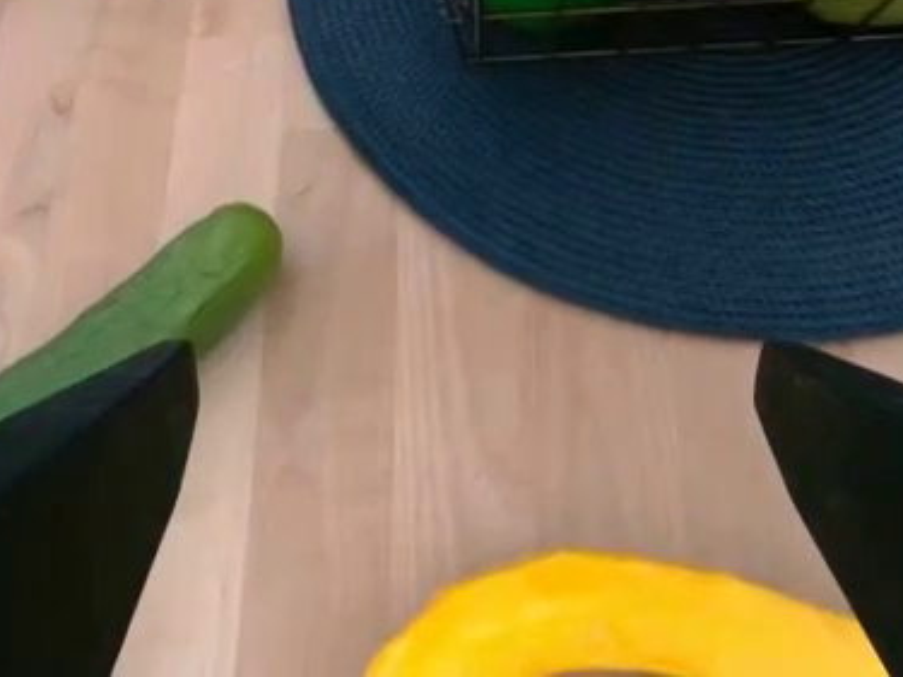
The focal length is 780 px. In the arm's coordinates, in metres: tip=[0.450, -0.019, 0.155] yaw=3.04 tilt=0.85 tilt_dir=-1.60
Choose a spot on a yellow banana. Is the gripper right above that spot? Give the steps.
Yellow banana: pixel (627, 625)
Where the gripper would land: (477, 545)
Error right in the image ≈ 0.039 m
Error up in the image ≈ -0.025 m
Image right, in the arm's axes = (cos(yaw), sin(yaw)) = (cos(3.04), sin(3.04)) = (-0.995, 0.101)
Image up, in the arm's axes = (-sin(yaw), cos(yaw)) = (-0.101, -0.995)
Move = error right * image right + error up * image up = 0.039 * (-0.995, 0.101) + (-0.025) * (-0.101, -0.995) = (-0.036, 0.029) m
New position = tip + move = (0.450, -0.019) + (-0.036, 0.029) = (0.414, 0.010) m
Distance to move = sqrt((-0.036)^2 + 0.029^2) = 0.046 m
Lined up (within 0.02 m)? 0.046 >= 0.02, so no
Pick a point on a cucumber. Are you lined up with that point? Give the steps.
Cucumber: pixel (97, 345)
Where the gripper would land: (477, 545)
Error right in the image ≈ -0.118 m
Error up in the image ≈ 0.057 m
Image right, in the arm's axes = (cos(yaw), sin(yaw)) = (cos(3.04), sin(3.04)) = (-0.995, 0.101)
Image up, in the arm's axes = (-sin(yaw), cos(yaw)) = (-0.101, -0.995)
Move = error right * image right + error up * image up = -0.118 * (-0.995, 0.101) + 0.057 * (-0.101, -0.995) = (0.112, -0.069) m
New position = tip + move = (0.450, -0.019) + (0.112, -0.069) = (0.562, -0.088) m
Distance to move = sqrt(0.112^2 + (-0.069)^2) = 0.132 m
Lined up (within 0.02 m)? 0.132 >= 0.02, so no
